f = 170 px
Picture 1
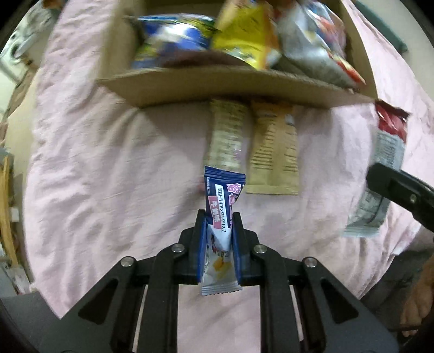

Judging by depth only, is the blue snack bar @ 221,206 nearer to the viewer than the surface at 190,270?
no
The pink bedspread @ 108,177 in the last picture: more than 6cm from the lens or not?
yes
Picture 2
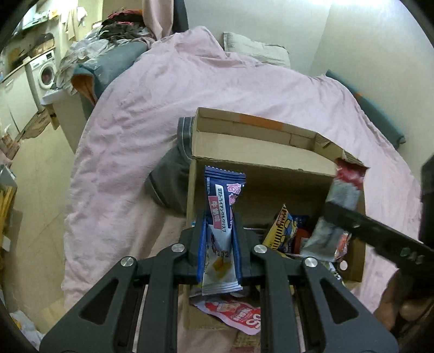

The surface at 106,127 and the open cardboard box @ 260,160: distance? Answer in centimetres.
30.8
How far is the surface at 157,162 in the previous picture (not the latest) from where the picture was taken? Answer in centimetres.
15.2
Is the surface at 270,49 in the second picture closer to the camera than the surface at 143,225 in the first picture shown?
no
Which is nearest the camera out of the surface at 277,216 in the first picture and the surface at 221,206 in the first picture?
surface at 221,206 in the first picture
